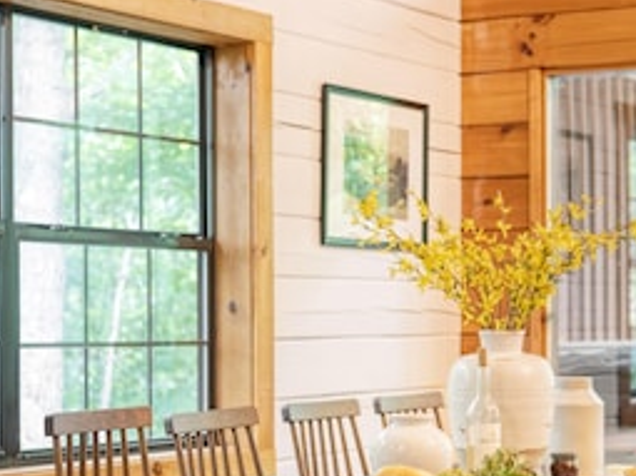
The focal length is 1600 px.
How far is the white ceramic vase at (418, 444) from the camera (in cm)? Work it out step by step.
Endpoints: (371, 452), (455, 452)
Real size ≈ 18.2 cm
Size in pixels = 455 - 371 = 84 px
Distance from the camera = focal length * real size / size in pixels = 1600 * 18.2 / 84 = 346.7 cm
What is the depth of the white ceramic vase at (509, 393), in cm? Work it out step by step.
Endpoints: (519, 330), (519, 456)
Real size ≈ 29.7 cm
Size in pixels = 456 - 330 = 126 px
Distance from the camera = focal length * real size / size in pixels = 1600 * 29.7 / 126 = 377.1 cm
